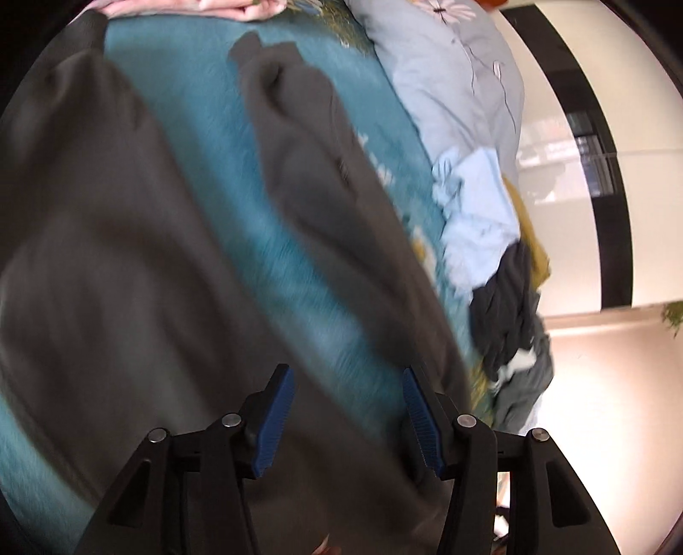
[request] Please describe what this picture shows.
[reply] A black two-fingered gripper with blue pads is positioned above a dark grey garment spread on a teal patterned bed cover, with bedding and a pile of other clothes nearby.
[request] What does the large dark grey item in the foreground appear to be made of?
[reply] Soft fabric.
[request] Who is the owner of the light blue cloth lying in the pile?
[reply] The photo cannot tell me that.
[request] is the point @ 127,265 closer than 8 centimetres to the camera
Write 1 for yes and 0 for no.
[reply] 0
[request] The point at 159,207 closer than the point at 261,212? Write 1 for yes and 0 for no.
[reply] 1
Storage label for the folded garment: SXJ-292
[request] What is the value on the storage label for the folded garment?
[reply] The storage label reads SXJ-292.
[request] Is the gap between the camera and the point at 401,177 smaller than 49 centimetres? Write 1 for yes and 0 for no.
[reply] 1
[request] What is the distance between the camera and the point at 207,382 in cm? Don't use digits.
[reply] Twelve centimetres.
